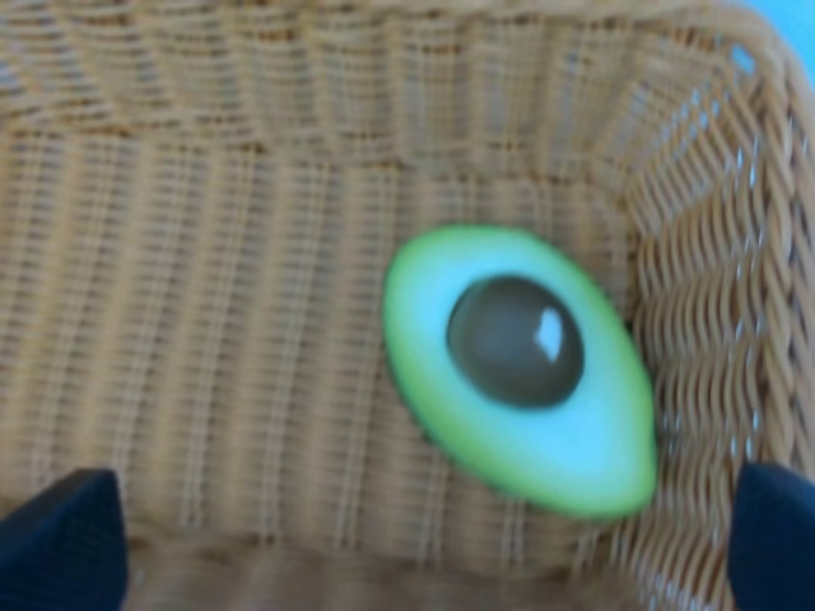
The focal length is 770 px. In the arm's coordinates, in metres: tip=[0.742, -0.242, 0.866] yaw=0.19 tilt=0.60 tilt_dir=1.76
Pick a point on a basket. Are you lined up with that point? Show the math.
Basket: at (222, 166)
Going straight down, the gripper lands at: (420, 491)
Offset right in the picture: about -0.064 m
Offset up in the picture: about 0.106 m
Picture right, in the arm's axes = (cos(yaw), sin(yaw)) = (cos(0.19), sin(0.19)) = (0.982, 0.189)
Picture up, in the arm's axes = (-sin(yaw), cos(yaw)) = (-0.189, 0.982)
Move = offset right * picture right + offset up * picture up = -0.064 * (0.982, 0.189) + 0.106 * (-0.189, 0.982) = (-0.083, 0.092) m
Target = tip + move = (0.742, -0.242) + (-0.083, 0.092) = (0.659, -0.150) m
Distance to move = sqrt((-0.083)^2 + 0.092^2) = 0.124 m
Lined up (within 0.02 m)? 0.124 >= 0.02, so no
